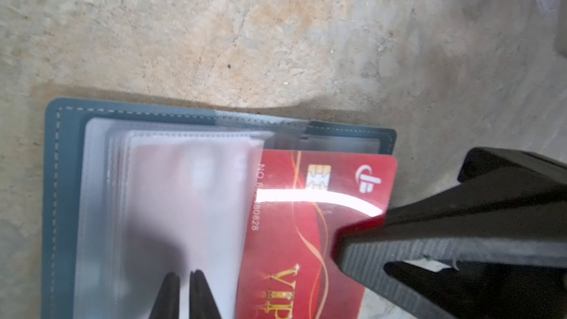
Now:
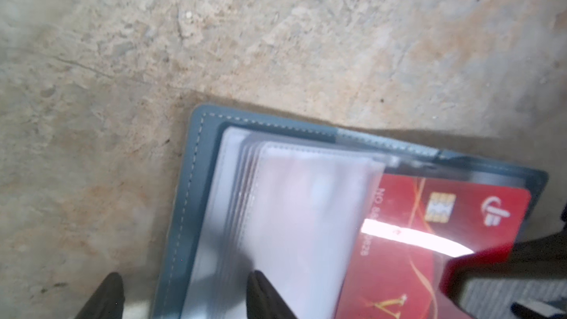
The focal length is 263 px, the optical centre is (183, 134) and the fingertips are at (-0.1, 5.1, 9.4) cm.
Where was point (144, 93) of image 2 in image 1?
out of view
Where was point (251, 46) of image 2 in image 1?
[65, 3]
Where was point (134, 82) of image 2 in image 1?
out of view
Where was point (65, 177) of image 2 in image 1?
out of view
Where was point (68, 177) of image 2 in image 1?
out of view
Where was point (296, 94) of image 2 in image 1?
[130, 59]
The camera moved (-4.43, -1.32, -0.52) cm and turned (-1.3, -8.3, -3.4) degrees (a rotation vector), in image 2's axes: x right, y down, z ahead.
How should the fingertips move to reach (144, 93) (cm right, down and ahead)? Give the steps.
In image 1: out of view, so can't triangulate
Depth by eye ≈ 8.4 cm
Right of the camera = (x - centre x) × depth / focal length = (144 - 183) × 8.4 / 263 = -1.2 cm
Down from the camera = (y - centre y) × depth / focal length = (93 - 134) × 8.4 / 263 = -1.3 cm
From the fingertips = (right, down, depth) - fingertips = (-1.2, -1.3, 8.4) - (-0.1, 5.1, 9.4) = (-1.1, -6.4, -1.0) cm
Would closing now pinch that exact spot? no
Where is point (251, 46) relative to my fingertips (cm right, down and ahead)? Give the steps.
In image 1: (65, 3)
Lens distortion: small
With the camera's turn undone = (65, 3) rotated by (1.3, 8.3, 3.4) degrees = (115, -3)
Disparity in x = 115 - 251 = -136 px
Pixels from centre = 115 - 183 = -68 px
Depth = (focal length × move right - pixels from centre × move ahead) / disparity = (263 × (-4.43) - (-68) × (-0.52)) / (-136) = (-1165.09 - 35.36) / (-136) = -1200.45 / (-136) = 8.8 cm
Right of the camera ≈ 2.3 cm
Down from the camera ≈ -2.8 cm
From the fingertips = (right, down, depth) - fingertips = (2.3, -2.8, 8.8) - (-0.1, 5.1, 9.4) = (2.4, -7.9, -0.6) cm
Would closing now pinch that exact spot? no
